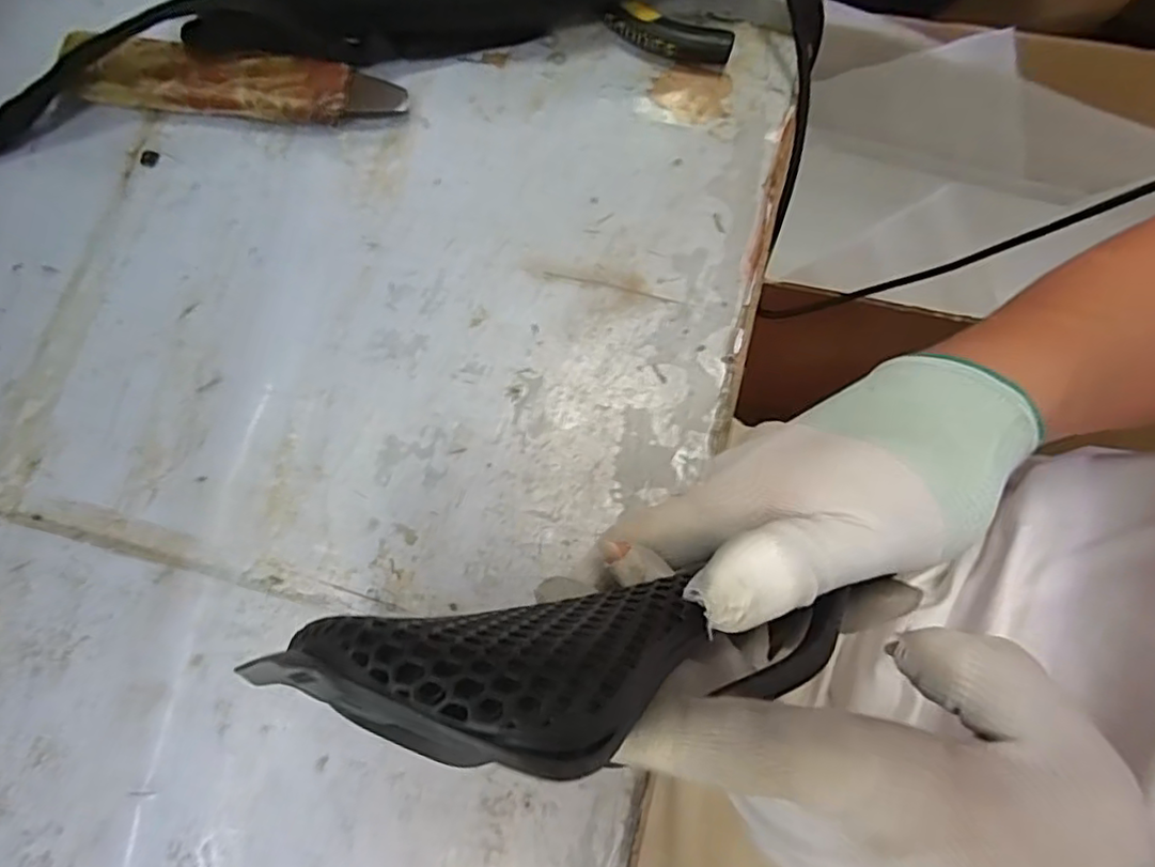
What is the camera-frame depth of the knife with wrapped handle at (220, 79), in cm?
34.7
